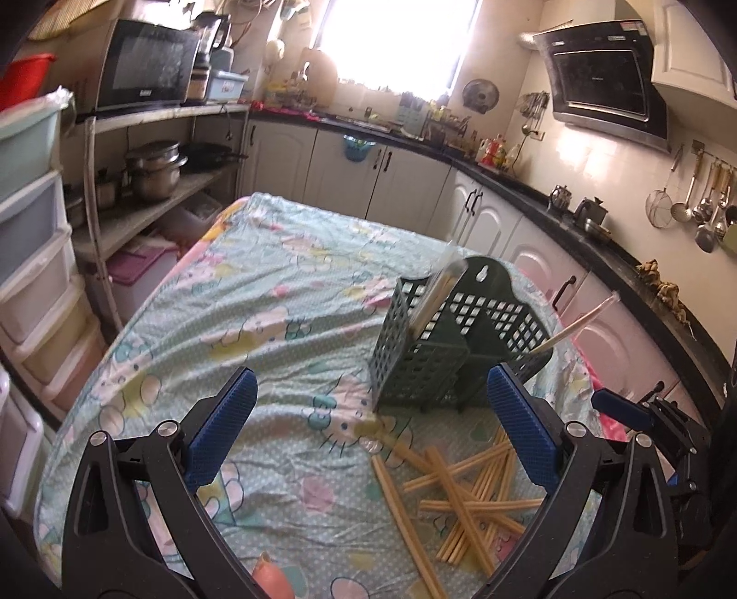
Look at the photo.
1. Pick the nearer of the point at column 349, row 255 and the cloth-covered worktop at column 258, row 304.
The cloth-covered worktop at column 258, row 304.
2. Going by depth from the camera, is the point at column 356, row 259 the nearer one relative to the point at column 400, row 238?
Yes
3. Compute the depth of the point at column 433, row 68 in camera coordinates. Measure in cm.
About 165.0 centimeters from the camera.
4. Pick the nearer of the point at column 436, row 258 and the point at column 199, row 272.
Pretty sure it's the point at column 199, row 272.
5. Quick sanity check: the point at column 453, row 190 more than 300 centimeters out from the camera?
No
